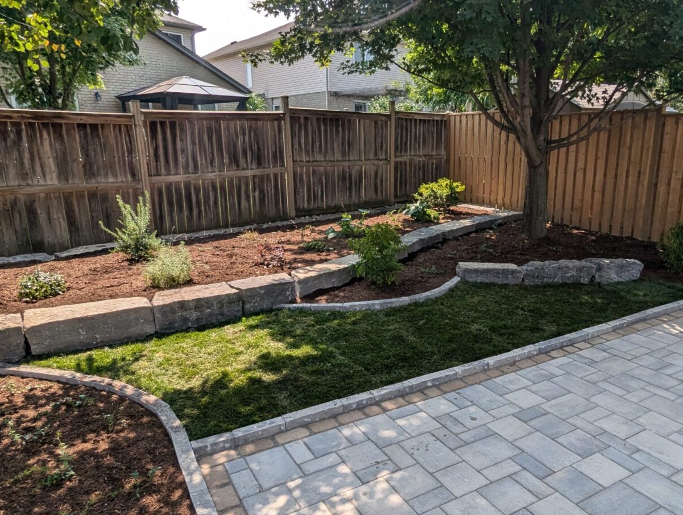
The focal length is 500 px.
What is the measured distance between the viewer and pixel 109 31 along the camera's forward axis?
3.23 meters

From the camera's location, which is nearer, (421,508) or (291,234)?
(421,508)

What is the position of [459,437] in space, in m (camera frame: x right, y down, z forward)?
(0.74, 1.12, 3.01)

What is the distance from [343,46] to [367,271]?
283 cm

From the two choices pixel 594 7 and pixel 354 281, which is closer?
pixel 594 7

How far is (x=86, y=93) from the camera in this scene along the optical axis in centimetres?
1695

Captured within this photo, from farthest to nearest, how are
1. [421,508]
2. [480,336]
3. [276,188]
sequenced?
[276,188], [480,336], [421,508]

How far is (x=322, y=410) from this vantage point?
3.33m

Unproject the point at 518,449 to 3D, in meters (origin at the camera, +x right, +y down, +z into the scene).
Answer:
(1.06, 1.14, 2.84)

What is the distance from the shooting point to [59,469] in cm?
283

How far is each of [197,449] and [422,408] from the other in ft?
4.72

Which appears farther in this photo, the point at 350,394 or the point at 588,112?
the point at 588,112

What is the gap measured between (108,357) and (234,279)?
5.14ft

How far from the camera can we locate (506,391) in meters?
3.55

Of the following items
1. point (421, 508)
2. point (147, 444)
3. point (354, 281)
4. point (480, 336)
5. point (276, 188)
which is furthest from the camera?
point (276, 188)

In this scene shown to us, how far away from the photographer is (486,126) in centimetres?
983

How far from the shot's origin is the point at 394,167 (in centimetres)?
1001

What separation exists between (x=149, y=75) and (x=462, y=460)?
58.8 feet

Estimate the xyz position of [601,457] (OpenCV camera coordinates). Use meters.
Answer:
(1.51, 1.16, 2.72)

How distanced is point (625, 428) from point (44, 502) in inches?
129

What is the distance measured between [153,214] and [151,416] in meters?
4.86

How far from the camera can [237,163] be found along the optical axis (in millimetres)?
8241

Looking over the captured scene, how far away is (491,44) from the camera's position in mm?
4544
